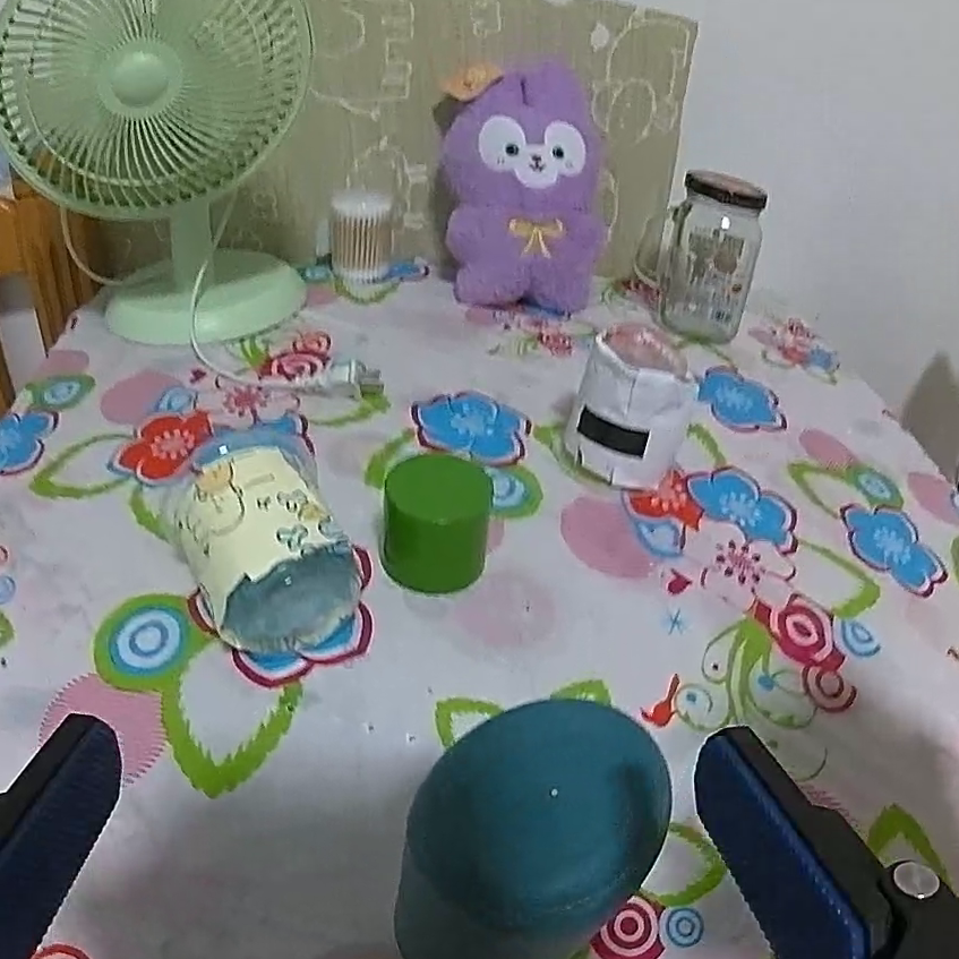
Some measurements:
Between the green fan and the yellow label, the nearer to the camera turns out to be the yellow label.
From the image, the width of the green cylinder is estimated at 0.048 m.
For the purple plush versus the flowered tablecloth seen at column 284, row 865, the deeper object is the purple plush.
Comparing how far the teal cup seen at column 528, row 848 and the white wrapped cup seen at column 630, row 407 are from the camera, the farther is the white wrapped cup.
